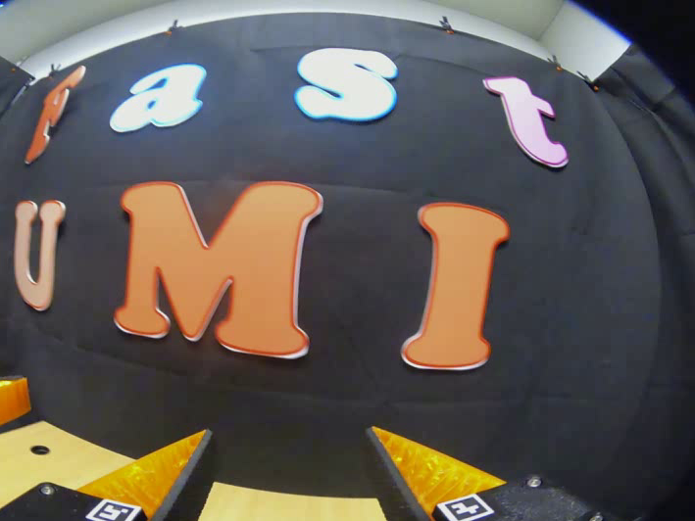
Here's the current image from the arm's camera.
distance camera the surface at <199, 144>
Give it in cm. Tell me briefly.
52.4 cm from the camera.
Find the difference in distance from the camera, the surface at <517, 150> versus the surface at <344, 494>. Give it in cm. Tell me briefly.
7.9 cm farther.
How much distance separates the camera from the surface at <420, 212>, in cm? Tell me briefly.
Around 50.6 cm.
